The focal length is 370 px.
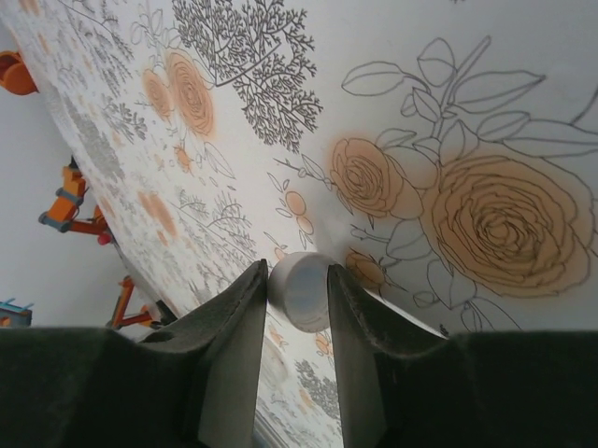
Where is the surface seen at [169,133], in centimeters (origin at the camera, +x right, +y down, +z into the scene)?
(-7.8, -5.4, 21.9)

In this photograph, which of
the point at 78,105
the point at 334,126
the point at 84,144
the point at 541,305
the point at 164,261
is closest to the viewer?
the point at 541,305

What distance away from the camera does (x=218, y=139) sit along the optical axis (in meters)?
0.176

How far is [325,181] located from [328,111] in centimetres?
2.6

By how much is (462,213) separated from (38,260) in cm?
78.2

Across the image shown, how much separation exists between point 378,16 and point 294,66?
35 millimetres

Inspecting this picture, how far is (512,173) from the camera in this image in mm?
79

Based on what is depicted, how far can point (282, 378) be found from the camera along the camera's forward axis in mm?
289

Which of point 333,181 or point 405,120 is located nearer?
point 405,120

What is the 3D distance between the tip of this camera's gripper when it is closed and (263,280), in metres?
0.019

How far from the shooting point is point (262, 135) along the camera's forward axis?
5.73 inches

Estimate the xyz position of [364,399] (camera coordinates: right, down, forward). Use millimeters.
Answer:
(12, 32, 66)

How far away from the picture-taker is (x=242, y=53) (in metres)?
0.130

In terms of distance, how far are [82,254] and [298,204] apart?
0.721m

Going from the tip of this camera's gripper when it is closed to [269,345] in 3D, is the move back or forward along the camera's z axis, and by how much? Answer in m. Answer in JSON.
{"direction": "forward", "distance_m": 0.122}

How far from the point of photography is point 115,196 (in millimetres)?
461

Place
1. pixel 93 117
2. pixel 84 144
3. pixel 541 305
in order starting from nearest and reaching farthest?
pixel 541 305 < pixel 93 117 < pixel 84 144

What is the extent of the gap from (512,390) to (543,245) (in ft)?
0.206

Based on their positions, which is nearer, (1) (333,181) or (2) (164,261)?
(1) (333,181)

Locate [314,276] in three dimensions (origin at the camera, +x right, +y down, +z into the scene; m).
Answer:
(0.005, 0.020, 0.139)

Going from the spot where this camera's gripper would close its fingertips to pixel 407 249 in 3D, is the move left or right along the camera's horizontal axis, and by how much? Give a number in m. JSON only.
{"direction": "right", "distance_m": 0.035}

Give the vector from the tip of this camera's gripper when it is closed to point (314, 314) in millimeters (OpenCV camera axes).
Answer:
(7, 16, -8)

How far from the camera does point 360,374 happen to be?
0.234 feet

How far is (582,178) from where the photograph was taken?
2.75 inches

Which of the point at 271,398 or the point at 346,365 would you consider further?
the point at 271,398

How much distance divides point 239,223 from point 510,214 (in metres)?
0.146

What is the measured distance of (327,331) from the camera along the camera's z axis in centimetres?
18.7
